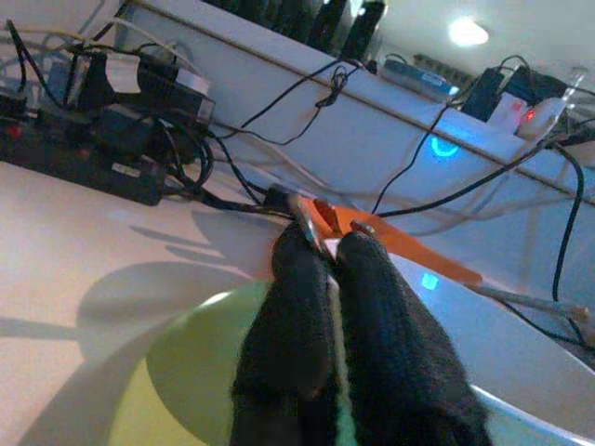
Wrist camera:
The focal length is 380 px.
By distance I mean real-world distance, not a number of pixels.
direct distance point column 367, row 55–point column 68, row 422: 23 in.
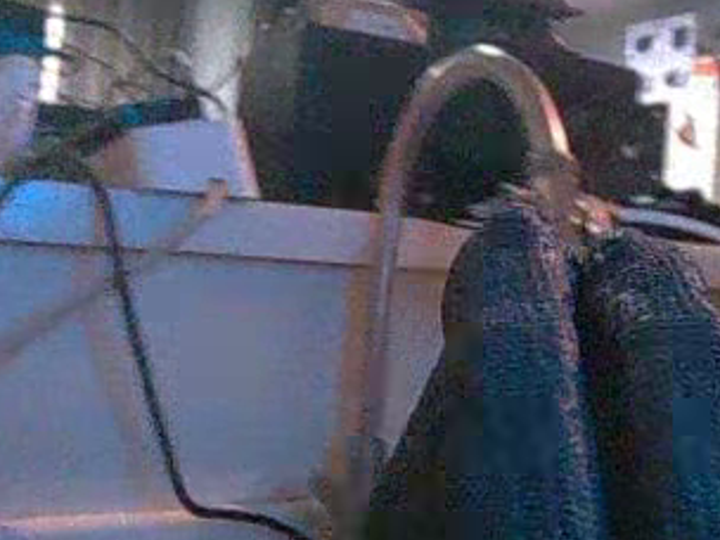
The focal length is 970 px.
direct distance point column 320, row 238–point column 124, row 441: 6 in.
